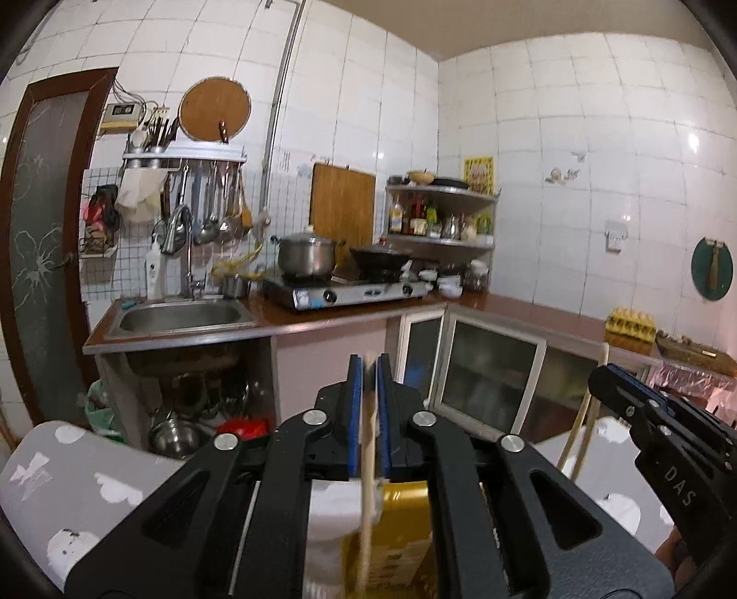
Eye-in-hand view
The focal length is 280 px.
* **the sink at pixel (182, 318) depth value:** 2.8 ft
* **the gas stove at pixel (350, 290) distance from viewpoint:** 3.7 ft
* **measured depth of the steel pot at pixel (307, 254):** 3.6 ft
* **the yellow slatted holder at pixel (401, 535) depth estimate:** 0.4 ft
